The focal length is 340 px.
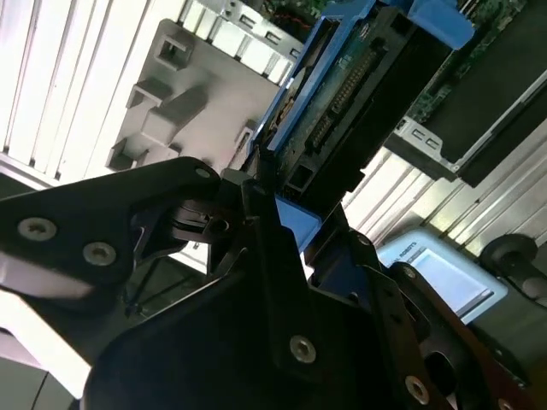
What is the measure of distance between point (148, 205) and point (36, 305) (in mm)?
33

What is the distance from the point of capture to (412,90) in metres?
0.109

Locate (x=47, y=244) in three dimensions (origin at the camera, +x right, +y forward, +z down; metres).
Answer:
(-0.042, 0.063, 0.008)

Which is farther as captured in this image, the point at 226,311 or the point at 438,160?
the point at 438,160

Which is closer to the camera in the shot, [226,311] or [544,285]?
[226,311]

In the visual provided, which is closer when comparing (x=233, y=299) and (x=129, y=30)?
(x=233, y=299)

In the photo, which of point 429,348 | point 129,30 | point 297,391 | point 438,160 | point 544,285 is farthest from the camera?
point 544,285

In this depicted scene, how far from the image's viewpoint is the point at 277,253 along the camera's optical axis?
85mm

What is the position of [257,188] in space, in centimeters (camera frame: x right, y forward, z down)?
(-0.5, 11.3, -0.5)

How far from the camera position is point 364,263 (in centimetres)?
11.1

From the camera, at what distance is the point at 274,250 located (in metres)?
0.086

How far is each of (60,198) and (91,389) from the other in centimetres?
4.2

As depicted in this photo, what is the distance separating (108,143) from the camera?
0.492 m

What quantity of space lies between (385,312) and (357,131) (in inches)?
2.39

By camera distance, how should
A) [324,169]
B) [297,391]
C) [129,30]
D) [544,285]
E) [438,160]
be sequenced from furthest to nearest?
[544,285] > [129,30] > [438,160] > [324,169] > [297,391]

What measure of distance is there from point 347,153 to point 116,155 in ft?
1.406

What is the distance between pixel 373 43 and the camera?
0.108m

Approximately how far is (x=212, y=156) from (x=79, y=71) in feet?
0.674

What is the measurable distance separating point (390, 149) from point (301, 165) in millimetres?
228

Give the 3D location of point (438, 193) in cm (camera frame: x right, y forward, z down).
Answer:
(24.6, 49.7, -1.5)

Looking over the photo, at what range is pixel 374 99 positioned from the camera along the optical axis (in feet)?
0.365

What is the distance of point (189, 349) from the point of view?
0.061 meters

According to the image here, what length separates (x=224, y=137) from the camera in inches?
18.31
